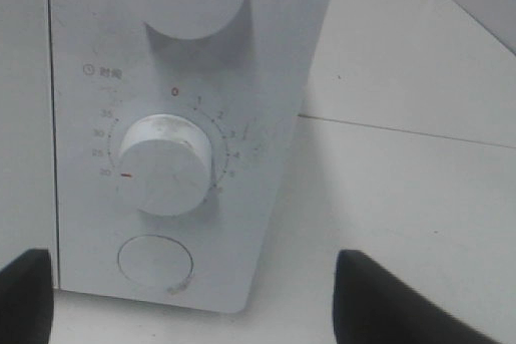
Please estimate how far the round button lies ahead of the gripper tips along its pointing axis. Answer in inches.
approx. 4 inches
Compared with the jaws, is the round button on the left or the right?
left
